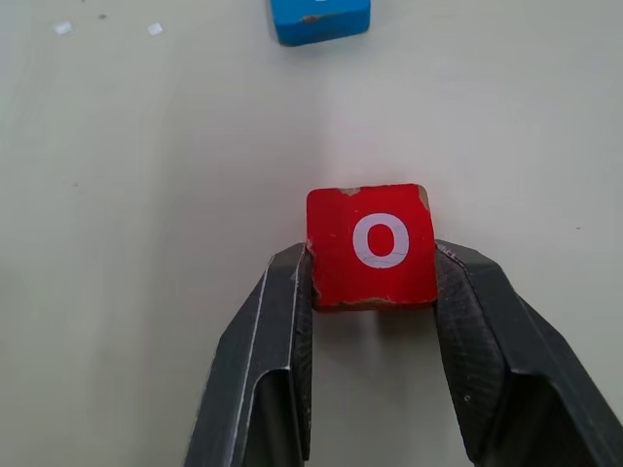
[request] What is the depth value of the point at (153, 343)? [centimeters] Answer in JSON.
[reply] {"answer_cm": 11}
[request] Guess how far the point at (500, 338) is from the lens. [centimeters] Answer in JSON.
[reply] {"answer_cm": 6}
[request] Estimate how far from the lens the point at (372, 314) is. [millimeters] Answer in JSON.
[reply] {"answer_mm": 103}
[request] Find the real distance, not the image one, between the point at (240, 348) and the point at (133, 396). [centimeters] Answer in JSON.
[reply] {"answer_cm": 6}
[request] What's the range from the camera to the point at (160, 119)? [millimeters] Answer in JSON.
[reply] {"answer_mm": 129}
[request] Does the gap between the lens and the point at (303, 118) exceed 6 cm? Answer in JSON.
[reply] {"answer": true}
